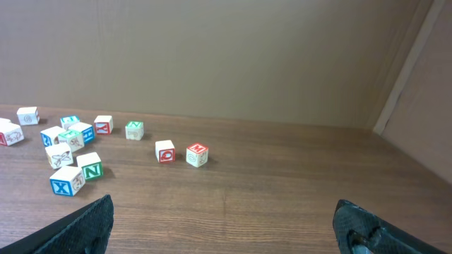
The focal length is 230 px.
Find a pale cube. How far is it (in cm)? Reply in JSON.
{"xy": [66, 179], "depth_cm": 31.8}
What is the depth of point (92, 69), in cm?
55.7
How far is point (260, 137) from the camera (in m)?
0.564
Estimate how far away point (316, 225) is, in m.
0.333
